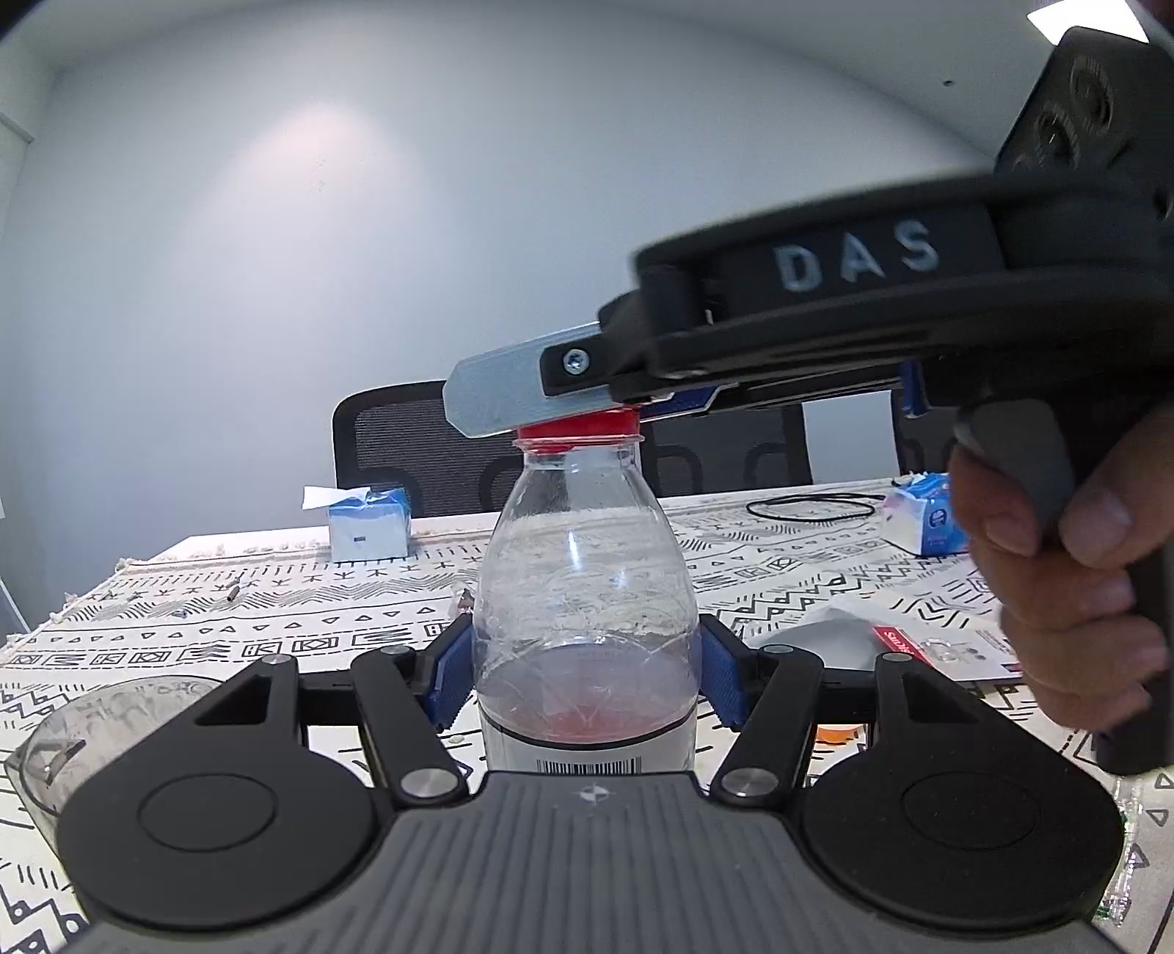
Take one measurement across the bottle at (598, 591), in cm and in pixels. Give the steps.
Physical size ≈ 4.7 cm
Edge pixels: (478, 591), (693, 591)
Apparent size = 693 - 478 = 215 px
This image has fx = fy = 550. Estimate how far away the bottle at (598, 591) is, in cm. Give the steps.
Distance from the camera = focal length · physical size / apparent size = 550 · 4.7 / 215 = 12.0 cm
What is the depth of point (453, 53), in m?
1.420
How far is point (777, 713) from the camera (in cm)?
7.6
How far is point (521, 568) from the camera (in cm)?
11.4
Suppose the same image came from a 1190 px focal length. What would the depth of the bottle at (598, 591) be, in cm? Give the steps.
Distance from the camera = focal length · physical size / apparent size = 1190 · 4.7 / 215 = 26.0 cm
